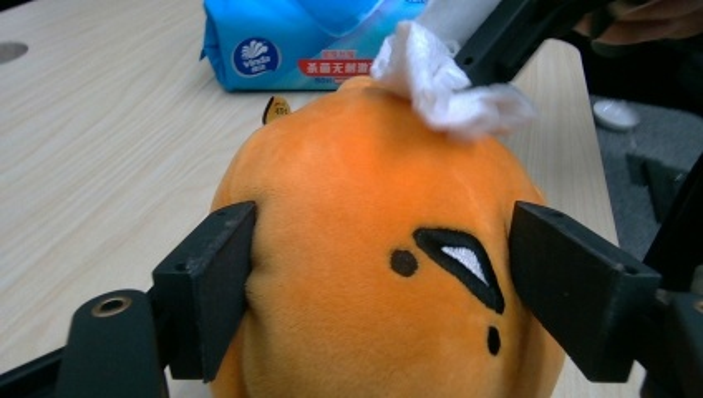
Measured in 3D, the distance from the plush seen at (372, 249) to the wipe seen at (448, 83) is 5.3 centimetres.
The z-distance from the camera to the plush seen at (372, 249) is 7.9 centimetres.
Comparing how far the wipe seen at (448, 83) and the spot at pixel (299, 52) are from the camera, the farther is the spot at pixel (299, 52).
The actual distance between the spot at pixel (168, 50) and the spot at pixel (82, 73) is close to 7.4 centimetres.
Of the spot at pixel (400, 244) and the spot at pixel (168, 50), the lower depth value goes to the spot at pixel (400, 244).
